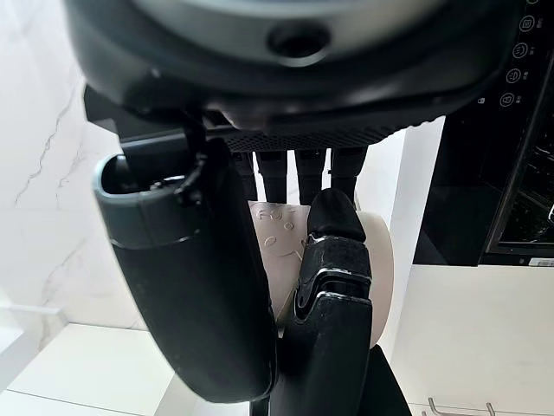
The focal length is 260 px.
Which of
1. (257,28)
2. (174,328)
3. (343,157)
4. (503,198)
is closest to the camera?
(257,28)

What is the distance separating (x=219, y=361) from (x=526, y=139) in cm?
41.7

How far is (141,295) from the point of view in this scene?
6.2 centimetres

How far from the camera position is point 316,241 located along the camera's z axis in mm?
81

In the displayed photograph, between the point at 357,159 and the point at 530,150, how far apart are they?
13.44 inches

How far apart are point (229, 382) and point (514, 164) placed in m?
0.414

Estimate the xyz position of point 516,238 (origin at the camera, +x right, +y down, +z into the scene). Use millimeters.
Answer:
(344, 29, 371)

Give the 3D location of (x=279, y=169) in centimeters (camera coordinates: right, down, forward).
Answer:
(0.2, -2.4, 12.8)

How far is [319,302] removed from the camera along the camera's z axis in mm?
74

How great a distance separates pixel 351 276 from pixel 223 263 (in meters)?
0.035

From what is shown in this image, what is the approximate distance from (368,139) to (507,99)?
1.100ft

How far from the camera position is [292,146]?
0.086 m

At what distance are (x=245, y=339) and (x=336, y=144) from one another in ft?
0.214

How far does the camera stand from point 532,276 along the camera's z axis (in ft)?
1.301

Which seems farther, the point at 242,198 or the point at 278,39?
the point at 242,198

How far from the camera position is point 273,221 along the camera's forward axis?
0.415 ft

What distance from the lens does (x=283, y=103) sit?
0.165ft

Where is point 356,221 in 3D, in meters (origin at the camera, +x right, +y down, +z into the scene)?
(0.027, 0.001, 0.087)

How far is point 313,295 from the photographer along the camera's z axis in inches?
2.94

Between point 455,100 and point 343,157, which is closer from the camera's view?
point 455,100

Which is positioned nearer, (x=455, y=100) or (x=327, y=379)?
(x=455, y=100)

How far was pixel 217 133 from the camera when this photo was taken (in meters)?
0.079

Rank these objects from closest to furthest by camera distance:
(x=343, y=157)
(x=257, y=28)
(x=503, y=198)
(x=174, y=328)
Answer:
1. (x=257, y=28)
2. (x=174, y=328)
3. (x=343, y=157)
4. (x=503, y=198)
